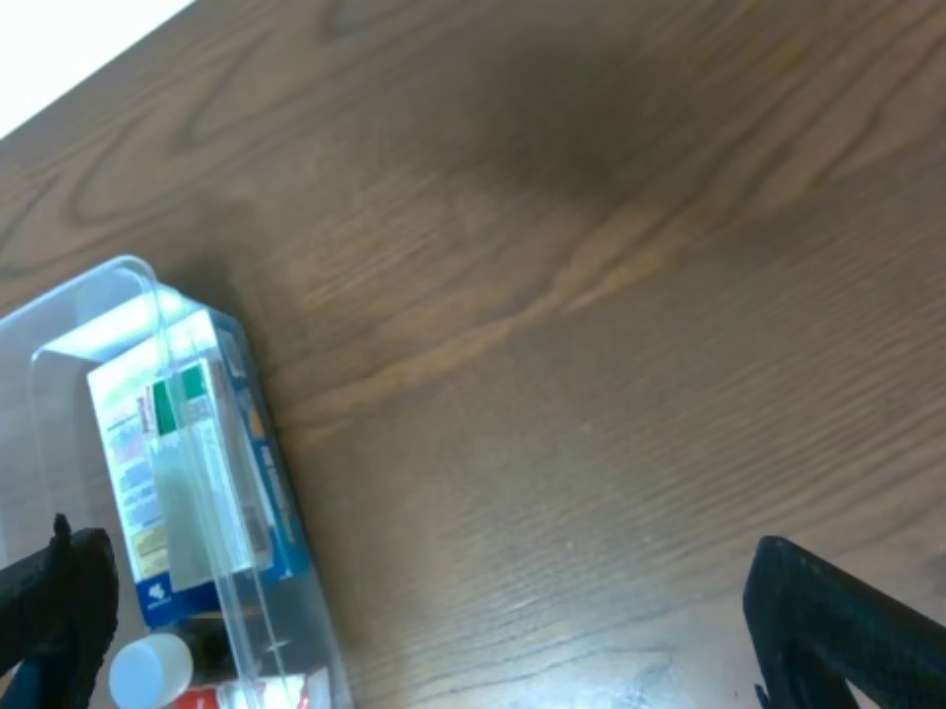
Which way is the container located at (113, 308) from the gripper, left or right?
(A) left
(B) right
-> A
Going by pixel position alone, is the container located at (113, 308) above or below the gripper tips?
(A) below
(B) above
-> B
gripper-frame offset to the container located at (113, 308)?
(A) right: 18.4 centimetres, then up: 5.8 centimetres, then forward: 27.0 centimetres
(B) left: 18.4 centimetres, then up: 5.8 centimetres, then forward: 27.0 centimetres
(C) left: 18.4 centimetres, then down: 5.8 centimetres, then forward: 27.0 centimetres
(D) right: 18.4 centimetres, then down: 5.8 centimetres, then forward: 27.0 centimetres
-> C
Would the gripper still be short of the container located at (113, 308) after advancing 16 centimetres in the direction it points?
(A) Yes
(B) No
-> A
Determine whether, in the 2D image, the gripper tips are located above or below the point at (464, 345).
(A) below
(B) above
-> A
